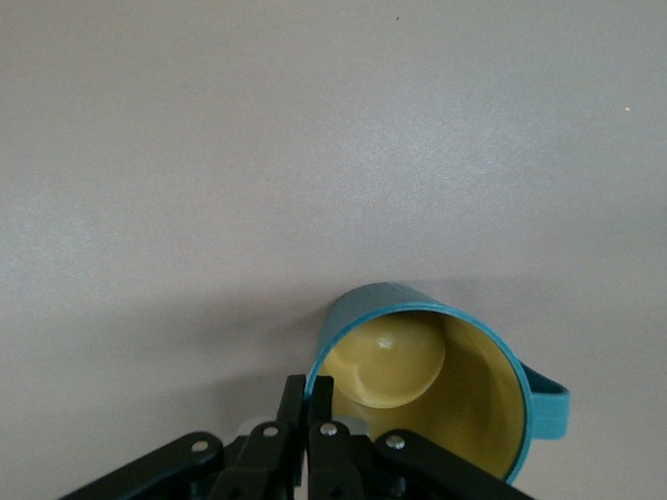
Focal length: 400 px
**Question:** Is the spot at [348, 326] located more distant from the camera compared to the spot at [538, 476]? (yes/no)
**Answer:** no

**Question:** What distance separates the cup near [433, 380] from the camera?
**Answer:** Close to 22.4 cm.

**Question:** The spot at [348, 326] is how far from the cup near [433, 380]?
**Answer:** 10.1 cm

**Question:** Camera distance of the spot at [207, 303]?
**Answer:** That's 23.2 cm.

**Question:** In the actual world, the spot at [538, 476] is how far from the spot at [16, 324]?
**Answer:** Close to 31.7 cm.

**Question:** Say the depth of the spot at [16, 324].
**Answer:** About 23.6 cm.

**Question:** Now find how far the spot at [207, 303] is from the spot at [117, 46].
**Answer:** I get 15.7 cm.

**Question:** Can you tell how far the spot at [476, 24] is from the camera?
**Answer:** I'd say 22.3 cm.

